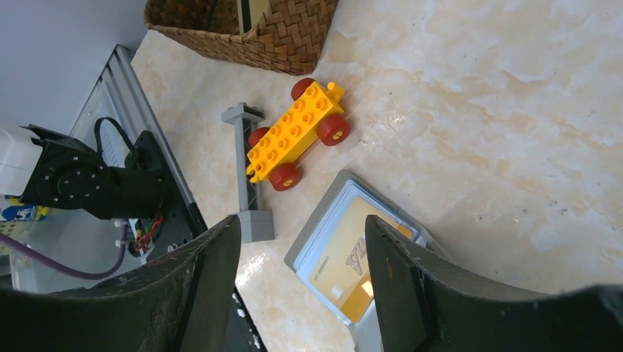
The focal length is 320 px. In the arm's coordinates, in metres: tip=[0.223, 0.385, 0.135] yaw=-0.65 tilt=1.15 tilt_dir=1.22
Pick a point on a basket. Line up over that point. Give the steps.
Basket: at (280, 47)
Where the gripper would land: (390, 228)
Gap right in the image ≈ -0.067 m
Gap up in the image ≈ 0.150 m
Image right, in the arm's axes = (cos(yaw), sin(yaw)) = (cos(-0.65), sin(-0.65)) = (0.796, -0.605)
Image up, in the arm's axes = (-sin(yaw), cos(yaw)) = (0.605, 0.796)
Move = gap right · image right + gap up · image up = -0.067 · (0.796, -0.605) + 0.150 · (0.605, 0.796) = (0.037, 0.160) m
Target = tip + move = (0.223, 0.385) + (0.037, 0.160) = (0.260, 0.545) m
Distance to move = √(0.037² + 0.160²) = 0.164 m
Lined up already (within 0.02 m)? 0.164 ≥ 0.02, so no
